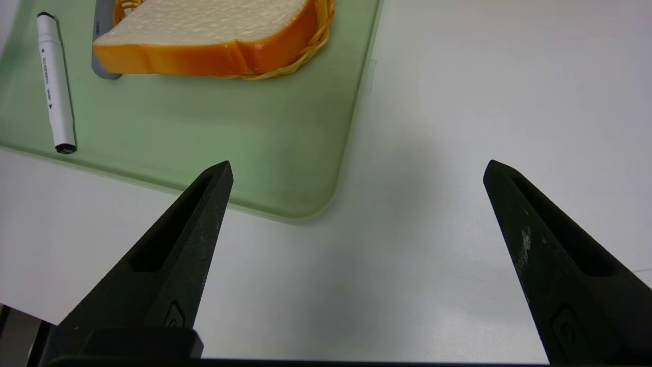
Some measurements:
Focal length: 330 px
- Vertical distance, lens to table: 24.8 centimeters.
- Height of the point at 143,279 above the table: 18.7 centimeters.
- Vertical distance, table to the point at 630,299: 16.9 centimeters.
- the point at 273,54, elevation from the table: 7.4 centimeters.
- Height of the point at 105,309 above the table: 19.4 centimeters.
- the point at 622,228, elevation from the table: 0.0 centimeters.
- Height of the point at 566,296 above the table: 16.3 centimeters.
